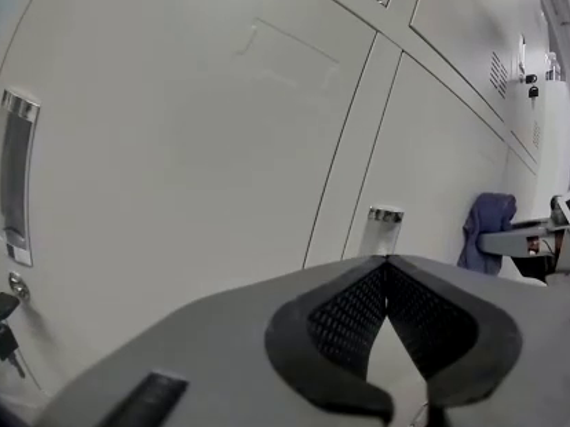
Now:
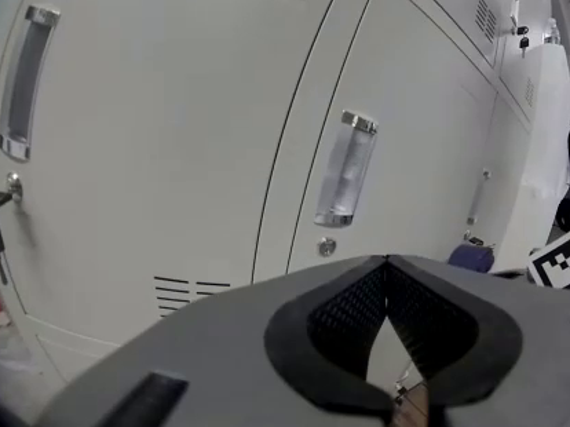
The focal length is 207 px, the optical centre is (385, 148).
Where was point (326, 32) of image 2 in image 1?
[352, 126]
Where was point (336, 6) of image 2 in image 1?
[361, 94]
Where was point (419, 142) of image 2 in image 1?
[440, 218]
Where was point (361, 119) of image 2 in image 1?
[387, 212]
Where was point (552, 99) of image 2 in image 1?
[556, 135]
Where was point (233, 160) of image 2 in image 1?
[262, 272]
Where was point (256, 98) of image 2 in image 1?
[283, 209]
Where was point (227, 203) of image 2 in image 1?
hidden
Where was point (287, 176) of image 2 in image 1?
hidden
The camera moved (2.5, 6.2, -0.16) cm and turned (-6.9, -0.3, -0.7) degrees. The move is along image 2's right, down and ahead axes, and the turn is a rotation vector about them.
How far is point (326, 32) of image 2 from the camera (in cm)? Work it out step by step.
Same point in image 1: (352, 126)
Lens distortion: too large to triangulate
Estimated depth ~ 16.0 cm
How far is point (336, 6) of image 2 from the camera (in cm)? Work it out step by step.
Same point in image 1: (361, 94)
Lens distortion: too large to triangulate
Estimated depth ~ 15.9 cm
